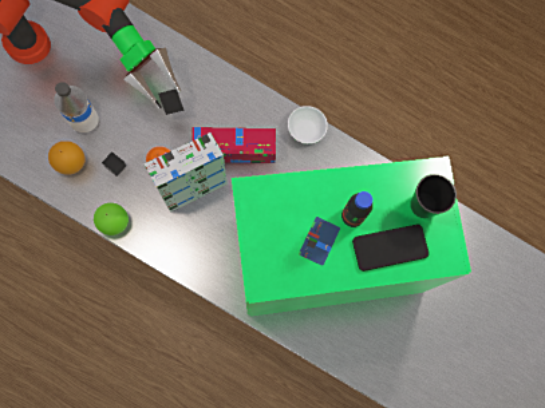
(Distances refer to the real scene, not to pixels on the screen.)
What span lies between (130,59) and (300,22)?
1428 mm

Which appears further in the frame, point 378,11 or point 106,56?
point 378,11

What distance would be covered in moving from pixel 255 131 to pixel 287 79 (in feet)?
3.948

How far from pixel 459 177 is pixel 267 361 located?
1.176m

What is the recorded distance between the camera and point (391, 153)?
246.9 cm

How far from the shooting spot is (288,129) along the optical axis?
144.8cm

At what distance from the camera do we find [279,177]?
111.4 cm

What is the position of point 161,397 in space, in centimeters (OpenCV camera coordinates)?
(-42.7, 75.1, 215.5)

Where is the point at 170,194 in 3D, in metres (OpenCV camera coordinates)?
(-0.229, -0.020, 1.296)

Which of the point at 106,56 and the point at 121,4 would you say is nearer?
the point at 121,4

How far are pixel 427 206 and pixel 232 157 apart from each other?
53.0cm

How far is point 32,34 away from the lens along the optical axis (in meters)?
1.461

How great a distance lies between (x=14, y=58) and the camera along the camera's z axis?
58.50 inches

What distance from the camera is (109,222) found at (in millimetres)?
1329

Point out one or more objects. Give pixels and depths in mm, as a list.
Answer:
- bottle [358, 209]: 1000 mm
- box [243, 143]: 1400 mm
- bowl [307, 125]: 1486 mm

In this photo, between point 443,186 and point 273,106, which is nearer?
point 443,186

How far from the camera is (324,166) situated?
1.460 m

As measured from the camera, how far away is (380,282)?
3.486 feet
